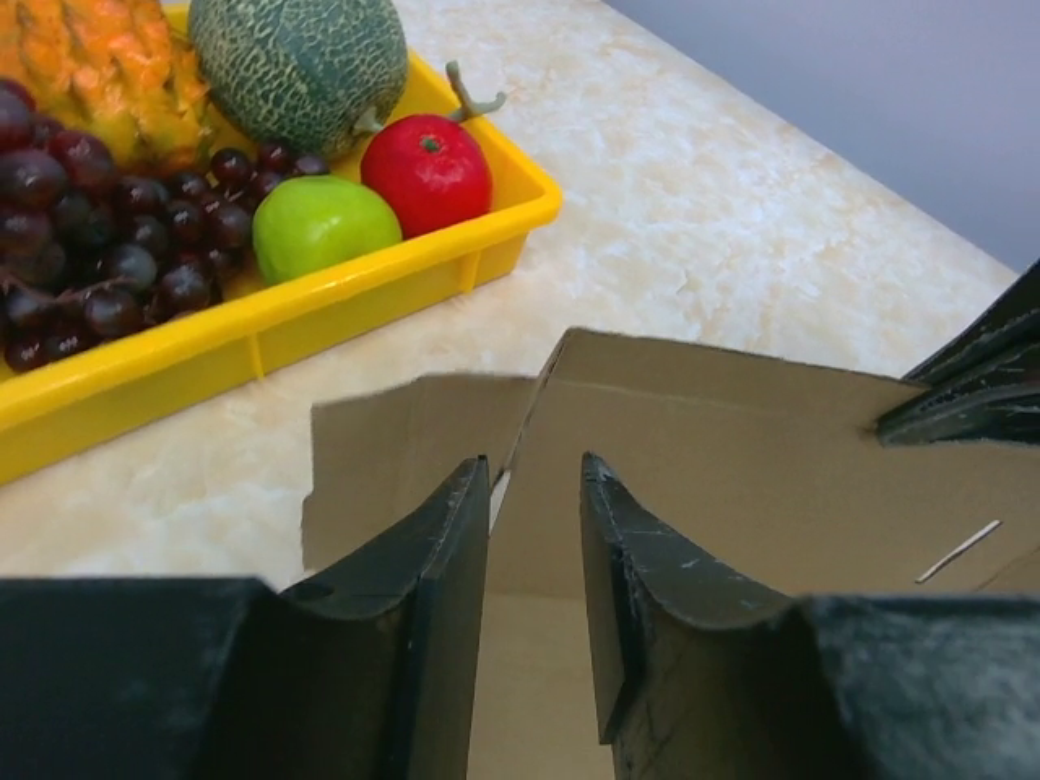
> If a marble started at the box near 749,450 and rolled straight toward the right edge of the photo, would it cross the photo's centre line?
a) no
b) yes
a)
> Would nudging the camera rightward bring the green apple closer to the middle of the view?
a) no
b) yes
a)
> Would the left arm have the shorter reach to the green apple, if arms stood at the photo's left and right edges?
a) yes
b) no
a)
